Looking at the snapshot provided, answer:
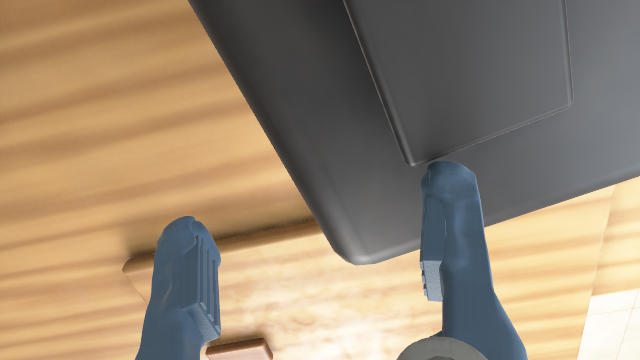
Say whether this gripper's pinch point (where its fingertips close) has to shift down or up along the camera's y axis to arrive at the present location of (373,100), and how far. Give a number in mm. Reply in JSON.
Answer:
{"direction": "up", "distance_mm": 38}

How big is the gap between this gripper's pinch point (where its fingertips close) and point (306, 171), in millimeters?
17

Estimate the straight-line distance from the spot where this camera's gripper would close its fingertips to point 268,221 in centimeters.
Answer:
26.3

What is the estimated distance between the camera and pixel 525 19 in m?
0.086

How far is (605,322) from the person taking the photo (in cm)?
188.0

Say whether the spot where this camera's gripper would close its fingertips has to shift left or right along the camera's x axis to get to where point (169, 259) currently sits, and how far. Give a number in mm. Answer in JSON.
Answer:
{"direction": "left", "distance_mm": 44}

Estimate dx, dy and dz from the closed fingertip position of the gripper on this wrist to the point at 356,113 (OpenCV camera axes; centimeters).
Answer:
(1.4, -3.4, -0.6)

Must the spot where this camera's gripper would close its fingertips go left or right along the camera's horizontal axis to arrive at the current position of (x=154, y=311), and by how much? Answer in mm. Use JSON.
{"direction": "left", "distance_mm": 41}

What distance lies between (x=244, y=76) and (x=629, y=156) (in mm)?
139

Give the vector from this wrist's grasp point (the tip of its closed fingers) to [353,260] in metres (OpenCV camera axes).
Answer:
(0.017, 0.024, 0.032)

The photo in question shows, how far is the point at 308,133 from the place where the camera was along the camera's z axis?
12.0cm

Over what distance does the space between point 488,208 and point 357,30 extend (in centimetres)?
8.9

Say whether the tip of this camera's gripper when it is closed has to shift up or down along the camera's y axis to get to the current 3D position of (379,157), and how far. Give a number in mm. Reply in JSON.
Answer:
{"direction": "up", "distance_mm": 20}

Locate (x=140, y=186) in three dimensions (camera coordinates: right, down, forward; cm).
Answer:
(-18.2, 0.7, 35.3)

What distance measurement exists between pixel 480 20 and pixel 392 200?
0.225 feet

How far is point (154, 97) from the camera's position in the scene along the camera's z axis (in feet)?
1.004

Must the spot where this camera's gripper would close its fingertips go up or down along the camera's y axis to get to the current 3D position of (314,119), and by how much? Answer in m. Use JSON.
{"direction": "up", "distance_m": 0.032}

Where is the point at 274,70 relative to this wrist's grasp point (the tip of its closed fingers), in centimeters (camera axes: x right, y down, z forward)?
(-1.2, -4.6, -1.4)

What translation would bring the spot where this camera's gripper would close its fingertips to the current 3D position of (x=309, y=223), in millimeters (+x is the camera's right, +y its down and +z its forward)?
(-9, 34, 245)

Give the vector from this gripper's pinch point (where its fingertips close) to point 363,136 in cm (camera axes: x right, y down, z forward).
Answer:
(1.7, -2.7, -0.2)
